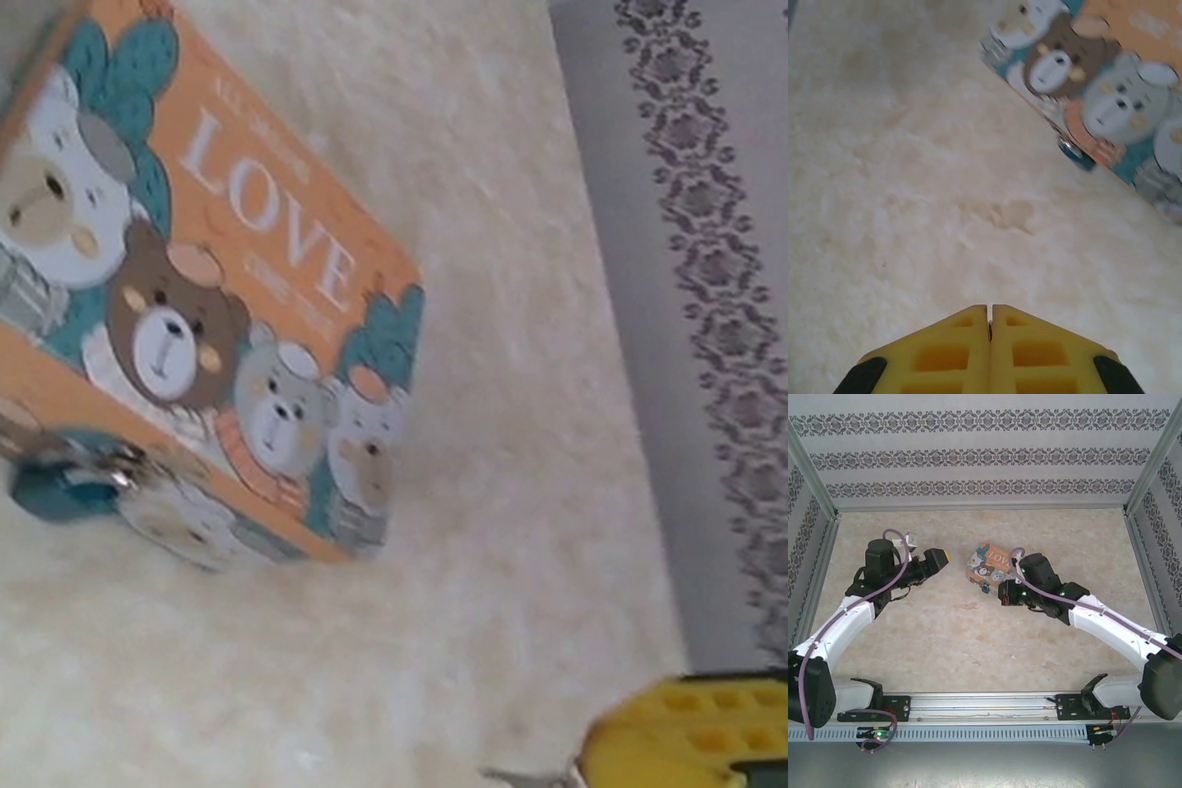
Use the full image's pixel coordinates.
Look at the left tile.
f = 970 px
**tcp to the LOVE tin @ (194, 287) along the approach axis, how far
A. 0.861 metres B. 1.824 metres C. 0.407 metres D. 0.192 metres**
D

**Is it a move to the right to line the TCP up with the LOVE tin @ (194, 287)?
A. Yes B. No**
B

